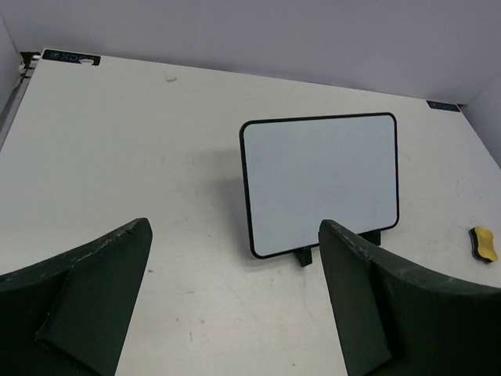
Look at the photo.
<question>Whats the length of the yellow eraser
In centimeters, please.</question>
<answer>7.0 cm</answer>
